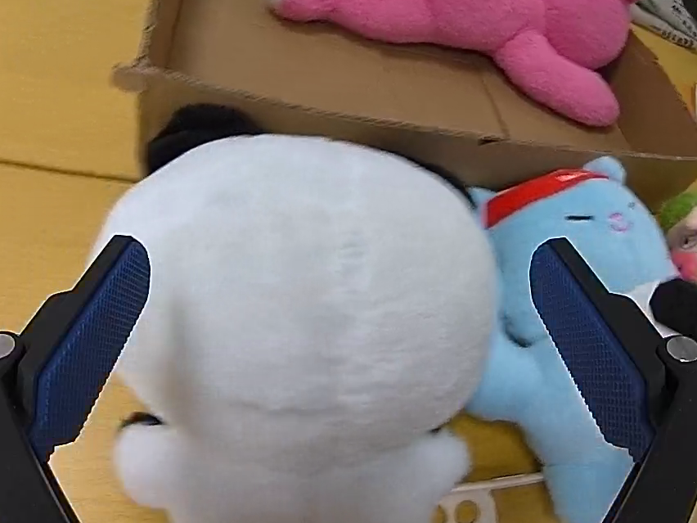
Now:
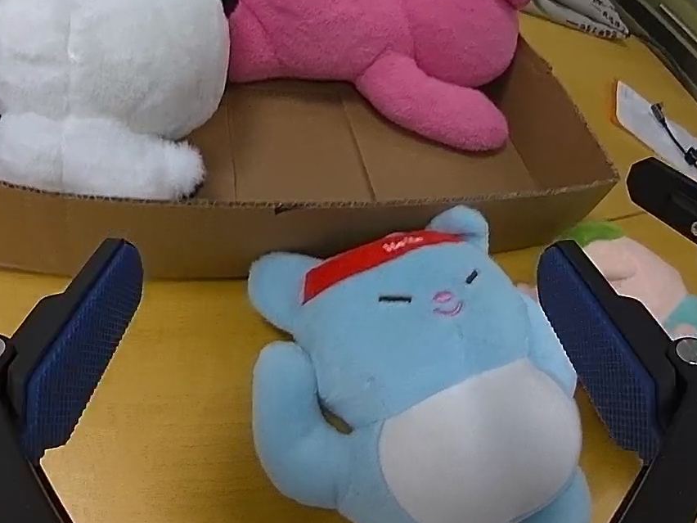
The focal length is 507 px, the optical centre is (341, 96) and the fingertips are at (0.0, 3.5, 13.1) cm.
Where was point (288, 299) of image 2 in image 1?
[479, 222]
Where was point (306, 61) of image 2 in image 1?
[460, 29]
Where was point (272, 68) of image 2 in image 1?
[427, 32]
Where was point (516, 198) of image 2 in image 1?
[645, 158]
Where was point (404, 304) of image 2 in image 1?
[587, 221]
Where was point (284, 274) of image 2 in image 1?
[475, 199]
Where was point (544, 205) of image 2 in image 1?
[659, 170]
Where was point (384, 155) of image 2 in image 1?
[521, 121]
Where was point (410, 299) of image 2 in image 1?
[591, 218]
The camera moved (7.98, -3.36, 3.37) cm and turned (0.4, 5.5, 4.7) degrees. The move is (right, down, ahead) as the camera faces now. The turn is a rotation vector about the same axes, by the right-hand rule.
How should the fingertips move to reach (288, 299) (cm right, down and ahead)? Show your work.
Same point in image 1: (479, 222)
Lens distortion: too large to triangulate
Depth ≈ 23.7 cm
Right of the camera ≈ -2.7 cm
Down from the camera ≈ 10.1 cm
Offset = (right, down, depth) - fingertips = (-2.7, 10.1, 23.7) - (0.0, 3.5, 13.1) = (-2.7, 6.6, 10.6) cm
Would closing now pinch that exact spot? no
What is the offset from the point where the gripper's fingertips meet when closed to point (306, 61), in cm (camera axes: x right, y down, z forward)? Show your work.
Same point in image 1: (460, 29)
Lens distortion: small
Corrected for the turn = (460, 29) rotated by (-0.4, -5.5, -4.7) degrees = (404, 26)
Disparity in x = 404 - 306 = 98 px
Pixels from centre = 404 - 341 = 63 px
Depth = (focal length × move right - pixels from centre × move ahead) / disparity = (507 × 7.98 - 63 × 3.37) / 98 = (4045.86 - 212.31) / 98 = 3833.55 / 98 = 39.1 cm
Right of the camera = (x - centre x) × depth / focal length = (306 - 341) × 39.1 / 507 = -2.7 cm
Down from the camera = (y - centre y) × depth / focal length = (61 - 96) × 39.1 / 507 = -2.7 cm
Offset = (right, down, depth) - fingertips = (-2.7, -2.7, 39.1) - (0.0, 3.5, 13.1) = (-2.7, -6.2, 26.0) cm
Would closing now pinch that exact spot? no
